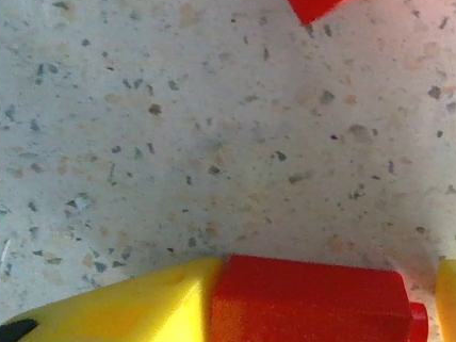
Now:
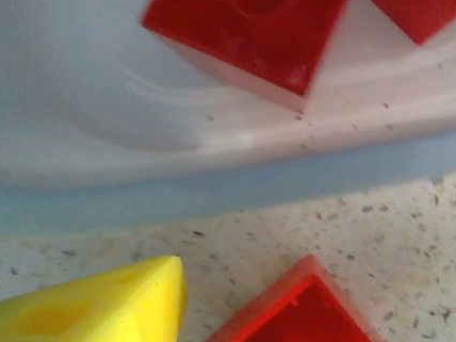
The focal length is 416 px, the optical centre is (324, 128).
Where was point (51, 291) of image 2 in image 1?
on the gripper
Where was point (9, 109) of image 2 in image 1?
out of view
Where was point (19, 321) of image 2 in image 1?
on the gripper
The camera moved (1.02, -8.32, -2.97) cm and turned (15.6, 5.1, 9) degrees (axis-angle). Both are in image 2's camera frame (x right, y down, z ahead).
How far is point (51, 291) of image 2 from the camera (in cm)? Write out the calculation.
In image 1: it moves with the camera, so can't triangulate
Depth by eye ≈ 7.2 cm
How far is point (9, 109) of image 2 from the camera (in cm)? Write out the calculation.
In image 1: out of view, so can't triangulate
Depth by eye ≈ 11.1 cm
